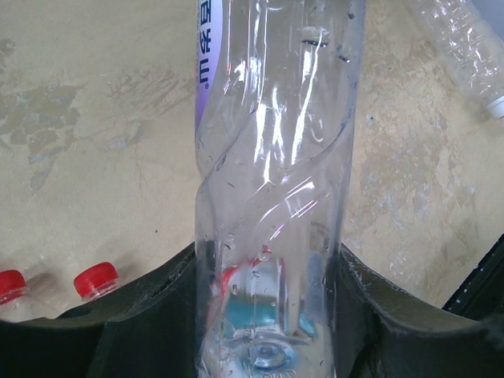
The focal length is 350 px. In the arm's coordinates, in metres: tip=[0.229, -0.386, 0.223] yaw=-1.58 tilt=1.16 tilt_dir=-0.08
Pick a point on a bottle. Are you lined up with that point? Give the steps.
Bottle: at (476, 61)
Spot straight below the gripper: (269, 245)
Offset right in the picture ≈ 0.276 m
Offset up in the picture ≈ 0.265 m
Picture right, in the arm's axes = (cos(yaw), sin(yaw)) = (cos(-1.58), sin(-1.58)) = (-0.009, -1.000)
Picture up, in the arm's axes = (-sin(yaw), cos(yaw)) = (1.000, -0.009)
Move = offset right · picture right + offset up · picture up = 0.276 · (-0.009, -1.000) + 0.265 · (1.000, -0.009) = (0.263, -0.278) m
Target = tip + move = (0.229, -0.386) + (0.263, -0.278) = (0.492, -0.664) m
Length of the move = √(0.263² + (-0.278)²) = 0.383 m
Lined up (within 0.02 m)? 0.383 ≥ 0.02, so no
